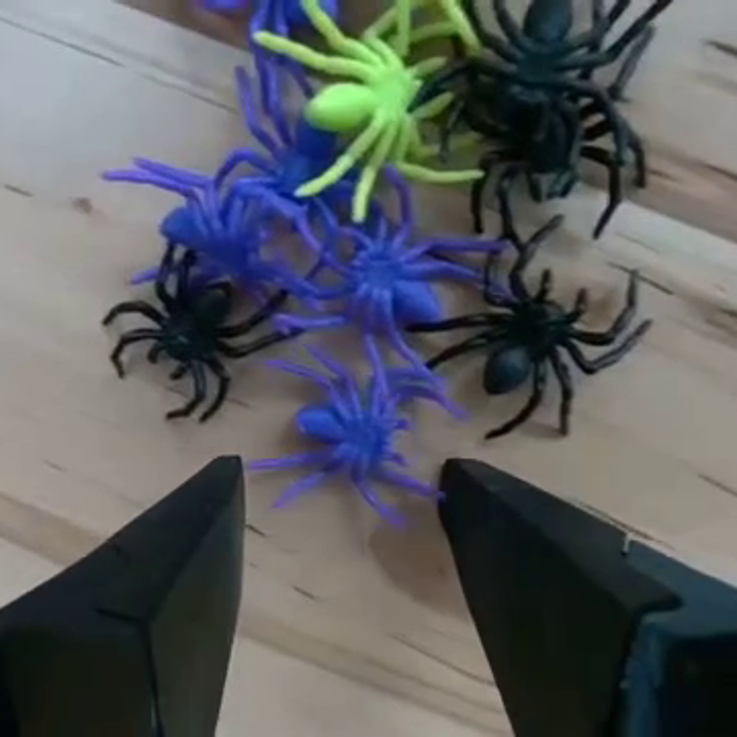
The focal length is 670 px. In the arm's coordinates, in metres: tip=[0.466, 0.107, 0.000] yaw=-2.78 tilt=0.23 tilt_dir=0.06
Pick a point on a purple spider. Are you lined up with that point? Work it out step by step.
Purple spider: at (342, 432)
Spot straight below the gripper: (363, 469)
Offset right in the image ~ -0.003 m
Offset up in the image ~ 0.006 m
Image right, in the arm's axes = (cos(yaw), sin(yaw)) = (cos(-2.78), sin(-2.78)) = (-0.935, -0.354)
Image up, in the arm's axes = (-sin(yaw), cos(yaw)) = (0.354, -0.935)
Move = offset right * image right + offset up * image up = -0.003 * (-0.935, -0.354) + 0.006 * (0.354, -0.935) = (0.005, -0.005) m
Goal = tip + move = (0.466, 0.107) + (0.005, -0.005) = (0.471, 0.102) m
Length of the move = sqrt(0.005**2 + (-0.005)**2) = 0.007 m
Lined up (within 0.02 m)? 0.007 < 0.02, so yes
